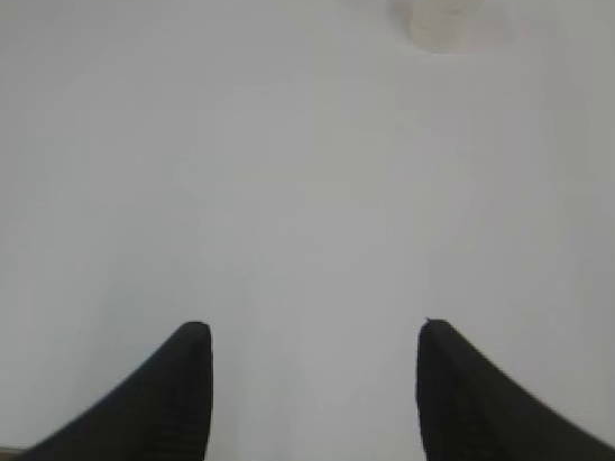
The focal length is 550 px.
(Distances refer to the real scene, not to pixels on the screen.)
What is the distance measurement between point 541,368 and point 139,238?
0.293m

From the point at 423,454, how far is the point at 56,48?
439mm

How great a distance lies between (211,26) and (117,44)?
3.55 inches

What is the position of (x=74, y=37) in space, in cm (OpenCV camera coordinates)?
(-20.9, -17.4, 49.6)

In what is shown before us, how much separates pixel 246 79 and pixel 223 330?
0.242 m

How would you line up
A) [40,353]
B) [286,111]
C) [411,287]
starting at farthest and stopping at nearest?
[286,111] → [411,287] → [40,353]

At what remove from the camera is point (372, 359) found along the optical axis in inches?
14.51

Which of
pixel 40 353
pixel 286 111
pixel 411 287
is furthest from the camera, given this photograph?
pixel 286 111

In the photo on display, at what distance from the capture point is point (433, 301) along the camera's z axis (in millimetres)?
398

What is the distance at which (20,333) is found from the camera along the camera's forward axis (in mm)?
347

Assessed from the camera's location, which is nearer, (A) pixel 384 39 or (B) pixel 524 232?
(B) pixel 524 232

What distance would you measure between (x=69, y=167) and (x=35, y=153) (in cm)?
3.0

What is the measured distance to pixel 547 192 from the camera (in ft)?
1.542

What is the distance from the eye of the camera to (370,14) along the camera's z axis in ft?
1.885

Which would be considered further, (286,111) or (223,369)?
(286,111)

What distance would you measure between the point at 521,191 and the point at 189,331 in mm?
412

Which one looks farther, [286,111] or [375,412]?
[286,111]

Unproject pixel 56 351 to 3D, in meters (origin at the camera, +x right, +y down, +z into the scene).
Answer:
(-0.155, 0.075, 0.344)

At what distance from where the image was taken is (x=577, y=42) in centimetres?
59.3

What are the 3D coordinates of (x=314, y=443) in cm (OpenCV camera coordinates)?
(0.4, 12.8, 33.6)

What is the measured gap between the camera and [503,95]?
531mm

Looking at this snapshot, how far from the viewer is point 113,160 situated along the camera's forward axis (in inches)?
16.86

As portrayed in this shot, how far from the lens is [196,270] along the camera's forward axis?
0.386 meters
